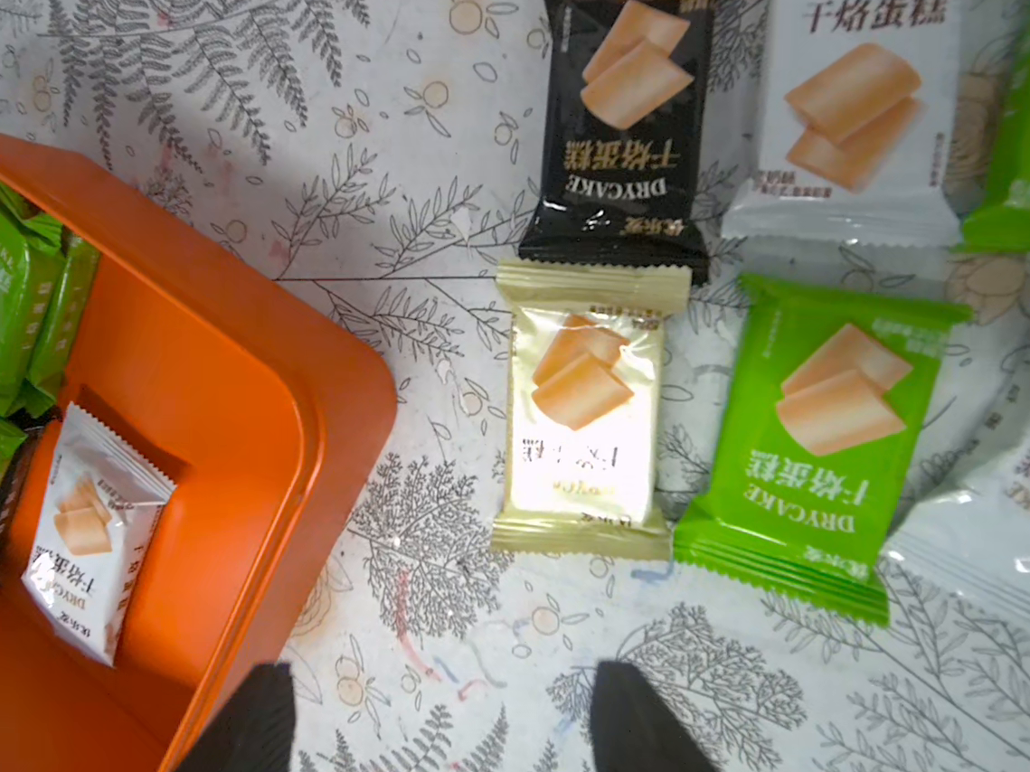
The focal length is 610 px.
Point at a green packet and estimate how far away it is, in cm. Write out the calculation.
Pixel: (790, 517)
Opposite edges: (776, 589), (856, 293)
Size in pixels = sqrt((856 - 776)^2 + (589 - 293)^2) = 307 px
Physical size: about 7.8 cm
Depth = focal length * physical size / size in pixels = 610 * 7.8 / 307 = 15.5 cm
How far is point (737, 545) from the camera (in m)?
0.174
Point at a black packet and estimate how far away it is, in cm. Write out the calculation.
Pixel: (616, 174)
Opposite edges: (547, 111), (702, 126)
Size in pixels = sqrt((702 - 547)^2 + (126 - 111)^2) = 156 px
Physical size: about 4.2 cm
Depth = focal length * physical size / size in pixels = 610 * 4.2 / 156 = 16.4 cm
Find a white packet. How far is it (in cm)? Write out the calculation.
Pixel: (109, 491)
Opposite edges: (56, 630), (122, 441)
Size in pixels = sqrt((122 - 56)^2 + (630 - 441)^2) = 200 px
Physical size: about 8.0 cm
Depth = focal length * physical size / size in pixels = 610 * 8.0 / 200 = 24.4 cm
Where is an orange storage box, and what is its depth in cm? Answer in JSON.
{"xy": [224, 378], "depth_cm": 23.2}
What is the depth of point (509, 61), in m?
0.193
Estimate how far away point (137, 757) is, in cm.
24.5
